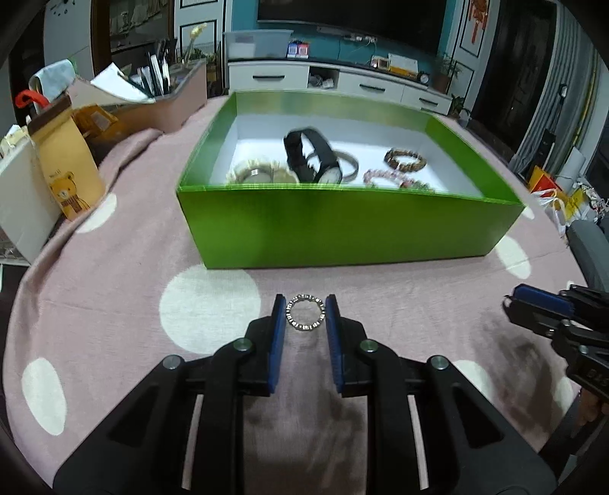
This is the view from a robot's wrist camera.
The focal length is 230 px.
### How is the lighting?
Soft indoor light, fairly even

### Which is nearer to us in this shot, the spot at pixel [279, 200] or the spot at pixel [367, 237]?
spot at pixel [279, 200]

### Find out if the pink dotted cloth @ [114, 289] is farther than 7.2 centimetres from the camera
yes

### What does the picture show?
A gripper holds a small silver ring-shaped item over a dotted tablecloth, in front of a green box containing bracelets and a black-strapped item.

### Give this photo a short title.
Sorting Jewellery at the Table

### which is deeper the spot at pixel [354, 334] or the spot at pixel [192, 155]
spot at pixel [192, 155]

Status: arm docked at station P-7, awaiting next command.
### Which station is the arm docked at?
The arm is docked at station P-7.

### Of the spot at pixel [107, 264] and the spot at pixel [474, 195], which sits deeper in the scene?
spot at pixel [474, 195]

